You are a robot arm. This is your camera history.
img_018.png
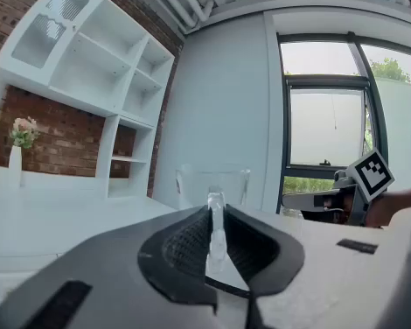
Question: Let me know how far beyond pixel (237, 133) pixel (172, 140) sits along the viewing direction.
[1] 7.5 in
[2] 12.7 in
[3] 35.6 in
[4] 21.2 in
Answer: 2

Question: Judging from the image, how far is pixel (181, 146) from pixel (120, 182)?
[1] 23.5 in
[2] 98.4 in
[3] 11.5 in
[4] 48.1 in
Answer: 1

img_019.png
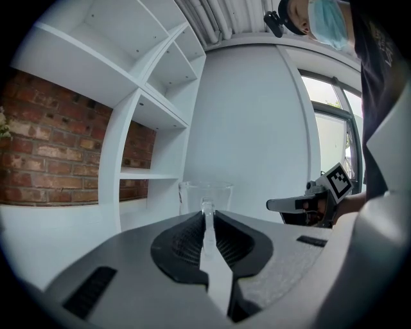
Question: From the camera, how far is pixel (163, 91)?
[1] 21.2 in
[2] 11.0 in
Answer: 1

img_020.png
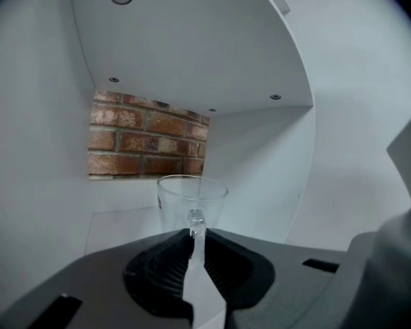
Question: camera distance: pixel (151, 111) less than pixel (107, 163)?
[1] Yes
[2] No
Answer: 2

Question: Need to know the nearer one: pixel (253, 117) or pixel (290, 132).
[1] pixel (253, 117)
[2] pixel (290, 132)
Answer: 2

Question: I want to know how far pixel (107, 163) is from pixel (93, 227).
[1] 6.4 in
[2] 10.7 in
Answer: 1

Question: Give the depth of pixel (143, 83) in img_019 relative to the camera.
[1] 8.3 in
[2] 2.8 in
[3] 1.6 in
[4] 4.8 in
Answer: 1

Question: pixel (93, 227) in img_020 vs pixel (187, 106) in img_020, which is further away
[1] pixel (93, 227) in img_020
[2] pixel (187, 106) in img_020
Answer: 2

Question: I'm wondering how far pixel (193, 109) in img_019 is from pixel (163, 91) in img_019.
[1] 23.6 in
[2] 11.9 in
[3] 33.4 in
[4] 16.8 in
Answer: 2

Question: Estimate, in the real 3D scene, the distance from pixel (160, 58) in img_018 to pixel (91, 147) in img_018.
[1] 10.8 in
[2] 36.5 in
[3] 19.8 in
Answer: 2

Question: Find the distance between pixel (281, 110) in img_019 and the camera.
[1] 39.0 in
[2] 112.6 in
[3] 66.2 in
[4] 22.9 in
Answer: 4

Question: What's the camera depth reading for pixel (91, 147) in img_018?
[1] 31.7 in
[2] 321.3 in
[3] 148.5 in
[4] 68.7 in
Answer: 1

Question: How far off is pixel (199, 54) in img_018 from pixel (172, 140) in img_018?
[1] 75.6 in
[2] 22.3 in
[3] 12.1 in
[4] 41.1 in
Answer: 4

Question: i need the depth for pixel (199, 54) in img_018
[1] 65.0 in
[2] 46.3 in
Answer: 2

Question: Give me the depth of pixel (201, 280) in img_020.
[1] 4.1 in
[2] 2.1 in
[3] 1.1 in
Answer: 1

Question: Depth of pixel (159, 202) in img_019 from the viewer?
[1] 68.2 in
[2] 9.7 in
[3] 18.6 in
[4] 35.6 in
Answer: 3

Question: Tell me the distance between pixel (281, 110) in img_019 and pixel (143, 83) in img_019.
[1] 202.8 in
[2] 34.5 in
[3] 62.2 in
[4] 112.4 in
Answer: 2

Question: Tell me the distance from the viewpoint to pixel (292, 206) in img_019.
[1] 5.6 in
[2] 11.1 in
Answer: 1

